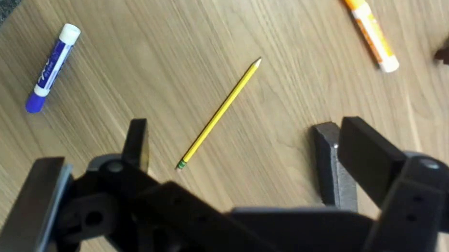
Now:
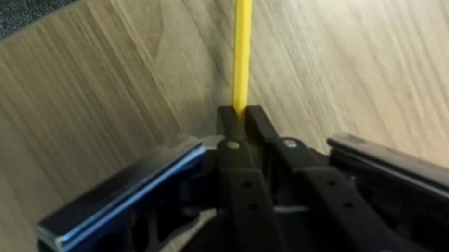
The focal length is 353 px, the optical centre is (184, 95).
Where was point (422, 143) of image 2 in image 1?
out of view
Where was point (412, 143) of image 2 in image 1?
out of view
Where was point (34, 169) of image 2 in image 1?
[123, 6]
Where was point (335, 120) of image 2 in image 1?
out of view
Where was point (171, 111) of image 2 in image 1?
out of view
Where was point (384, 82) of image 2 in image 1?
out of view
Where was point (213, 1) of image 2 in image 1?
out of view
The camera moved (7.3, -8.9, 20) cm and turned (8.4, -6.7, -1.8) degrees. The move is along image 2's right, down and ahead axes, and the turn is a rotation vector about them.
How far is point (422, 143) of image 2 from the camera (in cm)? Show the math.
In image 1: out of view, so can't triangulate
Estimated depth: about 19.6 cm
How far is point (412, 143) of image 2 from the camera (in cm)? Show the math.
In image 1: out of view, so can't triangulate
Estimated depth: about 19.7 cm
